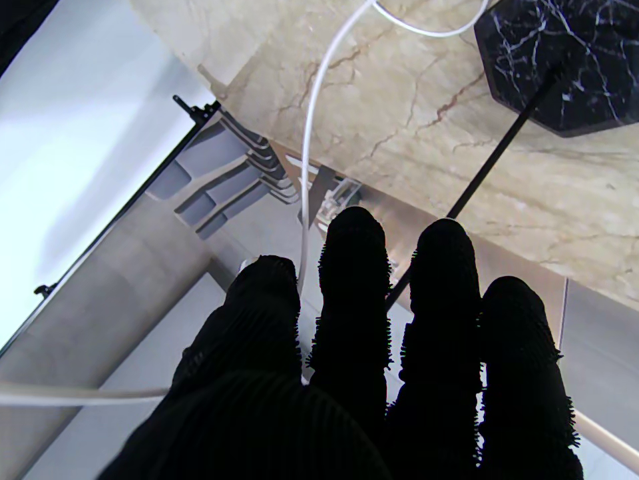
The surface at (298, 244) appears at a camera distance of 68.7cm.
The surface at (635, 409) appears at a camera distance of 34.7cm.
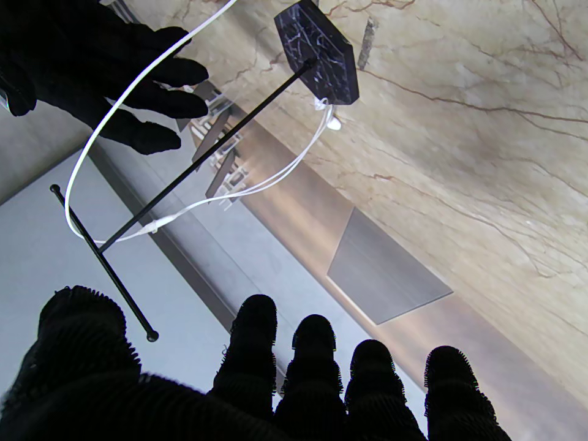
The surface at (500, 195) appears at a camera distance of 24.1cm.
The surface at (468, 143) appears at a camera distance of 23.0cm.
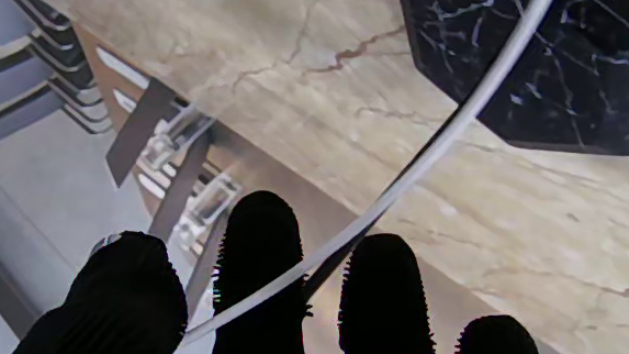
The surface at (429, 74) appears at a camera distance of 24.9cm.
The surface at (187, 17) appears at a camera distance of 45.0cm.
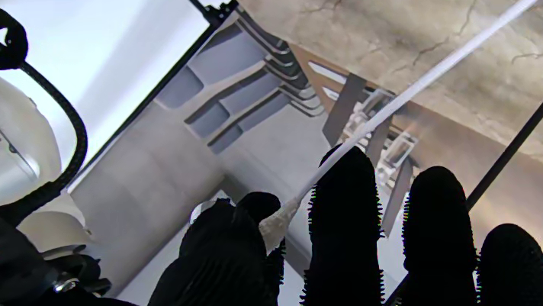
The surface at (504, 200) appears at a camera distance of 48.6cm.
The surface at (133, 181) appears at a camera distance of 95.7cm.
